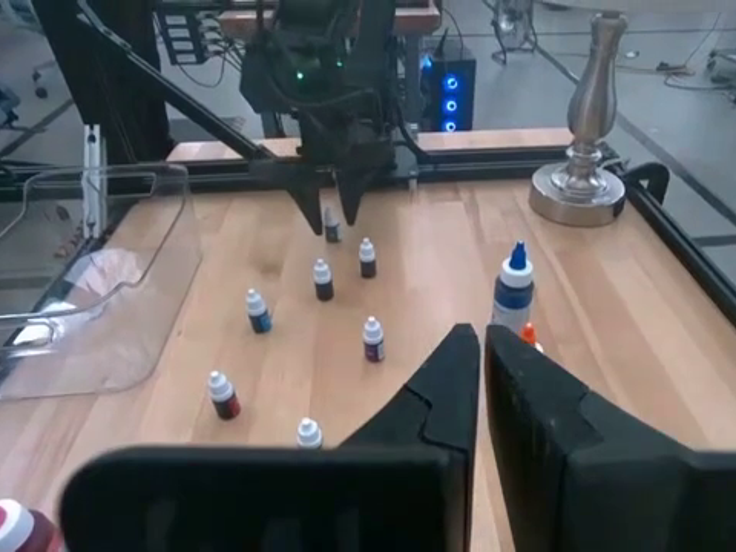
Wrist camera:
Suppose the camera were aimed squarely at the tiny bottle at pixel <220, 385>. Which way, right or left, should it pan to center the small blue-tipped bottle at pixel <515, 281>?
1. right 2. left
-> 1.
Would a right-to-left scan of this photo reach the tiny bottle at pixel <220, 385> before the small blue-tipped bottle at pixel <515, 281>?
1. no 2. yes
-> 1.
